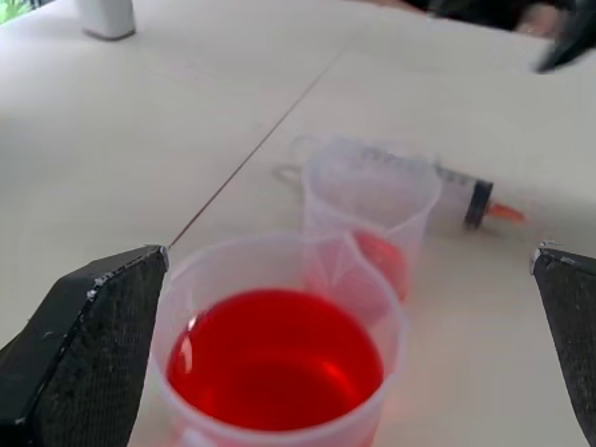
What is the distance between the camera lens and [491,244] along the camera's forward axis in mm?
365

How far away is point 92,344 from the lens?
0.07m

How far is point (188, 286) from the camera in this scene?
0.706 feet

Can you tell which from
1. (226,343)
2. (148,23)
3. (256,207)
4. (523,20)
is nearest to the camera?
(226,343)

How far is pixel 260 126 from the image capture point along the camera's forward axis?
46.6 centimetres

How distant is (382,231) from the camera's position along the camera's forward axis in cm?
27.5

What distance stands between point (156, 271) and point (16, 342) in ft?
0.11

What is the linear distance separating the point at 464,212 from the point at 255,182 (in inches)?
6.26

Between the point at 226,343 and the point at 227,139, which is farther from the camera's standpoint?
the point at 227,139

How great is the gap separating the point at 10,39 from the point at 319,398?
533 mm

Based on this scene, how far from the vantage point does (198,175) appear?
16.06 inches

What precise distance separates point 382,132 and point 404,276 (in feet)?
0.65

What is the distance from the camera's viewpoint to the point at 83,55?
543mm

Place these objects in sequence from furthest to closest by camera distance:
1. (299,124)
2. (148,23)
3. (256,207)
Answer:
(148,23), (299,124), (256,207)

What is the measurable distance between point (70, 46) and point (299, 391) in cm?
48.4

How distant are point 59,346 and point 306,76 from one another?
1.672ft

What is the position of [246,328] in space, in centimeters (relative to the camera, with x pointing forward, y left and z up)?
(23.0, 2.3, -4.6)

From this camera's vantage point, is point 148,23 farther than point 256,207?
Yes

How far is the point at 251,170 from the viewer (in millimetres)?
417

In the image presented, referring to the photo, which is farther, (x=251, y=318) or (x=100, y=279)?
(x=251, y=318)

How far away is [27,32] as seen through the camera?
575mm

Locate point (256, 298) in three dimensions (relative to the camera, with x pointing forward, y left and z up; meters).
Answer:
(0.230, 0.018, -0.033)

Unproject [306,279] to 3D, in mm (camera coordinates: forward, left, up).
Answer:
(230, -4, -25)
